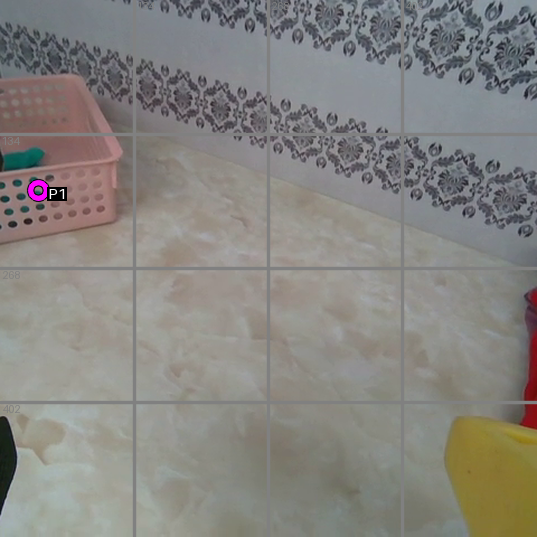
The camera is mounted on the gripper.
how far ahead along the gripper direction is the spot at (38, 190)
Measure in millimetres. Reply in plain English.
349 millimetres from the fingertips.
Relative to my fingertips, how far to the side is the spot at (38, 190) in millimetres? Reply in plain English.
Looks like 183 millimetres left.
